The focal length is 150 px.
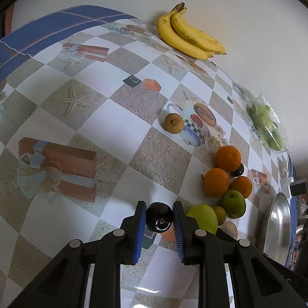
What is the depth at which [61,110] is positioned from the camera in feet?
0.452

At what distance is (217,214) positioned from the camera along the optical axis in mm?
153

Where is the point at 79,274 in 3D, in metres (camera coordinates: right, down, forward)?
(-0.034, 0.053, 0.042)

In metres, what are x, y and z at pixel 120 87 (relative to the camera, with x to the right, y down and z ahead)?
(-0.046, -0.091, 0.182)

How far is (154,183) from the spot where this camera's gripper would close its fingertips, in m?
0.032

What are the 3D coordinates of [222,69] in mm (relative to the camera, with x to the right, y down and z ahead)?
(222, -286, 385)

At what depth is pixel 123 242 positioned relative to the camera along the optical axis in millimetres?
67

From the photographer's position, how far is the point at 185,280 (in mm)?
123

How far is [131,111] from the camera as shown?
0.175 m

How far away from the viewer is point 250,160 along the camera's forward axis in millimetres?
258

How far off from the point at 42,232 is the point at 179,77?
0.306 m

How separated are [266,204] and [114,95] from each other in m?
0.368

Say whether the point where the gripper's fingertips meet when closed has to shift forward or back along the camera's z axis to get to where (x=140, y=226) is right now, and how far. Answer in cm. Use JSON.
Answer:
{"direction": "back", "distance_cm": 4.6}

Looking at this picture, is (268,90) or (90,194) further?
(268,90)

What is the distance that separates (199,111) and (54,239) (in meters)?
0.264

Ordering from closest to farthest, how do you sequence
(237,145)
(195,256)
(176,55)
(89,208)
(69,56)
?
1. (195,256)
2. (89,208)
3. (69,56)
4. (237,145)
5. (176,55)

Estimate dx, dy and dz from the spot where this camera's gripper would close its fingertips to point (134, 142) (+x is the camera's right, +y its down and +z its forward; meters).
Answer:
(-0.025, -0.060, 0.035)

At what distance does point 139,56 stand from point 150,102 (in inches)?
4.54

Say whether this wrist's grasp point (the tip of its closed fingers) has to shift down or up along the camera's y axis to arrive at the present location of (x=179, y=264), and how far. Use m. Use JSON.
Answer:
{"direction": "down", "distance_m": 0.080}

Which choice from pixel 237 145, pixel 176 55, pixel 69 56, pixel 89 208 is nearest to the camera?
pixel 89 208

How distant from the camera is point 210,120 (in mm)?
238

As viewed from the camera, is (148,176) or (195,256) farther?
(148,176)

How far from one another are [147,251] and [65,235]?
0.274ft

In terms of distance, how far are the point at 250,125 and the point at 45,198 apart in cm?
42.2

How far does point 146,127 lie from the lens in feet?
0.580

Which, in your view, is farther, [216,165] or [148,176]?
[216,165]

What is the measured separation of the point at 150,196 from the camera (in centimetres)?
14.8
